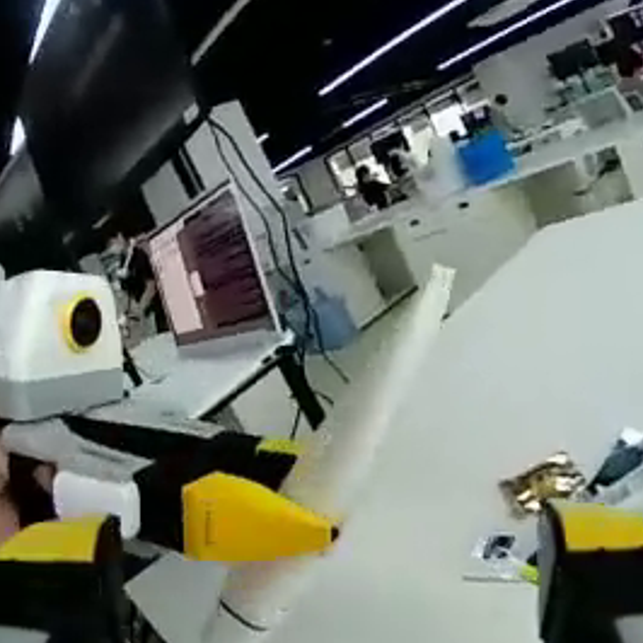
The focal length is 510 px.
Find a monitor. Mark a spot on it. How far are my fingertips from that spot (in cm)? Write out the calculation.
Where the fingertips would meet: at (370, 496), depth ≈ 12.8 cm
Monitor: at (213, 288), depth ≈ 78.4 cm
Ahead = object depth − fingertip depth = 78.4 − 12.8 = 65.6 cm
Right of the fingertips ≈ -19.1 cm
Down from the fingertips ≈ -5.6 cm
Straight-line distance = √(ahead² + right² + down²) = √(65.6² + (-19.1)² + (-5.6)²) = 68.6 cm
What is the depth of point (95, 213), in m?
0.781
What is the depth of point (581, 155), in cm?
228.8
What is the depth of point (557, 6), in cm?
453.1
